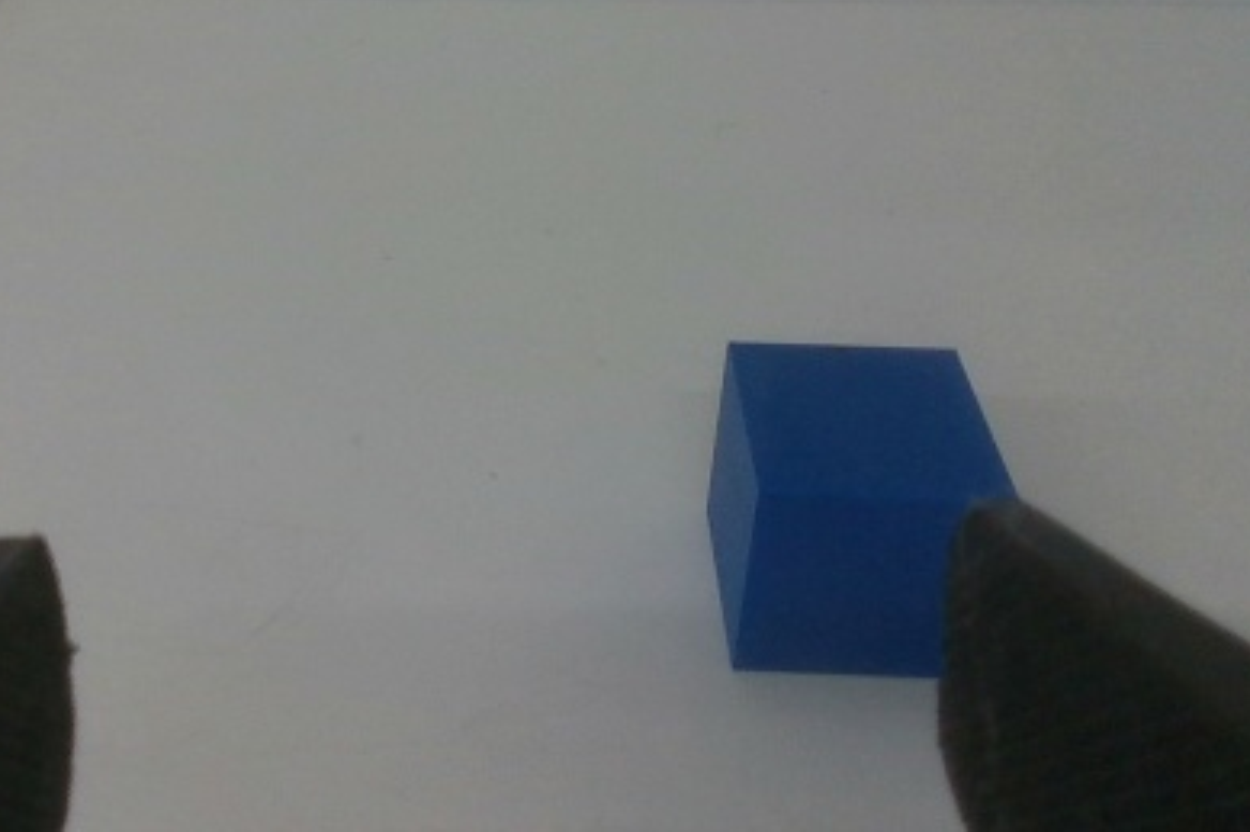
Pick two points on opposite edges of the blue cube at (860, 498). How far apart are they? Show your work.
Actual size ≈ 6.8 cm
Edges: (855, 672), (866, 347)
Size in the image = sqrt((866 - 855)^2 + (672 - 347)^2) = 325 px
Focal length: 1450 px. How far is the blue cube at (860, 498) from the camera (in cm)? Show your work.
Distance from the camera = focal length * actual size / size in the image = 1450 * 6.8 / 325 = 30.3 cm
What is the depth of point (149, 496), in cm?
35.9
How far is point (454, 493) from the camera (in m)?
0.36
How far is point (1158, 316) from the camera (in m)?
0.42
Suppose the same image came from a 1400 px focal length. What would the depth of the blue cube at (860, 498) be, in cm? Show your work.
Distance from the camera = focal length * actual size / size in the image = 1400 * 6.8 / 325 = 29.3 cm
